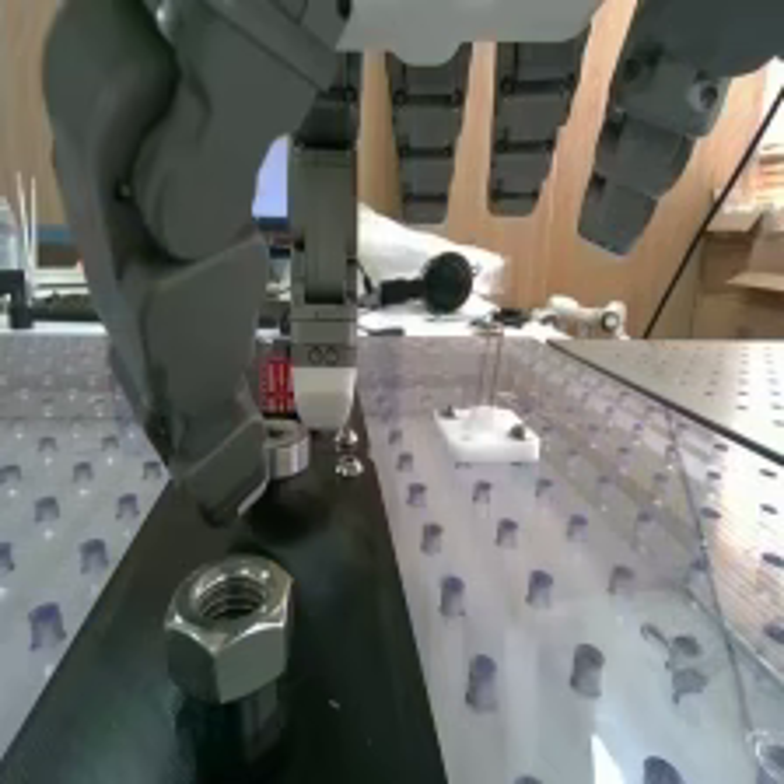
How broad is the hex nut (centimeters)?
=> Around 1.8 cm
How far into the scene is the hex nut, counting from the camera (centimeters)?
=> Around 7.2 cm
